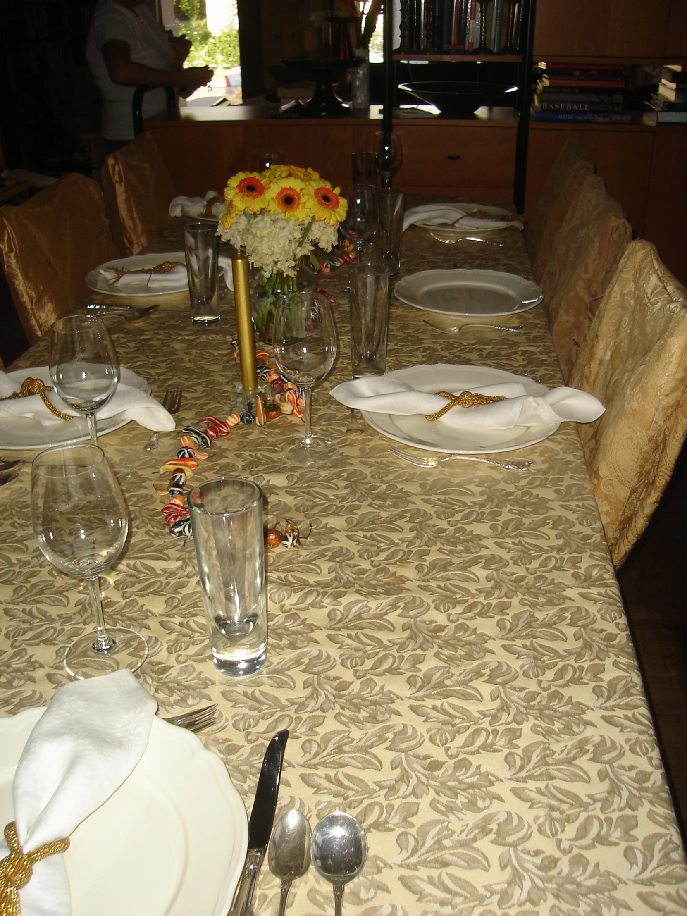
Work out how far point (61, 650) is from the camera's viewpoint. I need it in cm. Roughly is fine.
117 cm
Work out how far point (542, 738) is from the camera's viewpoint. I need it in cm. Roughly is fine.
108 cm
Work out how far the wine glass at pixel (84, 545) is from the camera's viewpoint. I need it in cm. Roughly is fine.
114 cm
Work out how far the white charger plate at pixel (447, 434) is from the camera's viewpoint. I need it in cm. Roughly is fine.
148 cm
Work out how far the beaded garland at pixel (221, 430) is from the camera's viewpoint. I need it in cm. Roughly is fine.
150 cm
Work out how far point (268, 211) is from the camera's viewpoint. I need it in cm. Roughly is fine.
162 cm
